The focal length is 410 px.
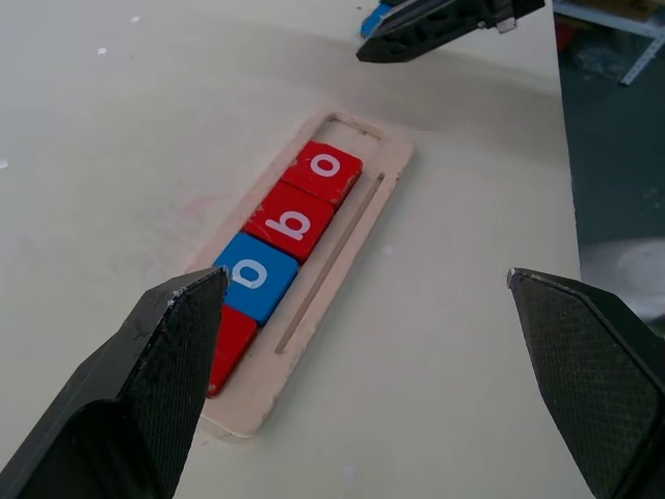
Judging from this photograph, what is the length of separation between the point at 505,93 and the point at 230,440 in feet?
0.847

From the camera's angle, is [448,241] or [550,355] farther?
[448,241]

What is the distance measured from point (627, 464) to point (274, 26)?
29.1cm

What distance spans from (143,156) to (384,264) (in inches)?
5.21

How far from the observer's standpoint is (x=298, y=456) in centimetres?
14.5

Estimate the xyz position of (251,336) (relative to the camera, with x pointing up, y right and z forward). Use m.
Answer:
(-0.033, -0.031, 0.157)

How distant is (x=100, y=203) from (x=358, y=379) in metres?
0.142

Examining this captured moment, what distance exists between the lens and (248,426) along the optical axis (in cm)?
14.5

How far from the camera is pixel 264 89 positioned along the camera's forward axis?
24.0cm

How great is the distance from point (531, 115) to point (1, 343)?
299 mm

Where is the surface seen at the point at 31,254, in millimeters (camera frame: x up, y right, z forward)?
(-2, -128, 172)

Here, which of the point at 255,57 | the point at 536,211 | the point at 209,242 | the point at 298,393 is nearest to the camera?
the point at 298,393

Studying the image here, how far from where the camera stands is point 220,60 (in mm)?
248

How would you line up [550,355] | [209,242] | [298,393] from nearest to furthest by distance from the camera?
[550,355] < [298,393] < [209,242]

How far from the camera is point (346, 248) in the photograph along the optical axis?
0.190 meters

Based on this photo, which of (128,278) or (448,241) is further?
(448,241)

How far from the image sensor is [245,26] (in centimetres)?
26.9

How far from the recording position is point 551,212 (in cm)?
22.0

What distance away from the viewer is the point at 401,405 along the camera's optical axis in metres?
0.159

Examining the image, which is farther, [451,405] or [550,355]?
[451,405]

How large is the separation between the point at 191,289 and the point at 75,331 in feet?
0.361

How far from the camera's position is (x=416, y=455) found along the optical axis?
150 millimetres

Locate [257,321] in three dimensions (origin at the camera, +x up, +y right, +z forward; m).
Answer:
(-0.028, -0.029, 0.160)
